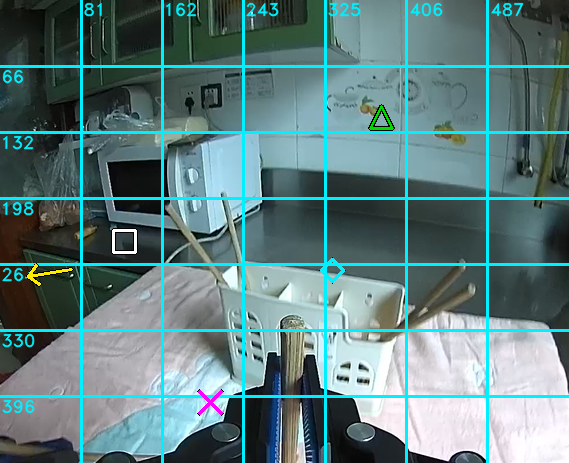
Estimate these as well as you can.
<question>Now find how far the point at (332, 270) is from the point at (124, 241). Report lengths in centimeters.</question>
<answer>roughly 61.1 cm</answer>
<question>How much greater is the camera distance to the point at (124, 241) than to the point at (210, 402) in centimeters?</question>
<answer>About 57.0 cm.</answer>
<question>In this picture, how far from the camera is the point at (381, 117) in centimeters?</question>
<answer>Looks like 101.2 cm.</answer>
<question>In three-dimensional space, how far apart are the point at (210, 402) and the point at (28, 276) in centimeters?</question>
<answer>Straight line: 118.6 cm.</answer>
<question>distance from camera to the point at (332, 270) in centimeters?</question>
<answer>74.5 cm.</answer>
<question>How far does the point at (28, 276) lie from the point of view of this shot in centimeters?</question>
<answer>That's 112.7 cm.</answer>
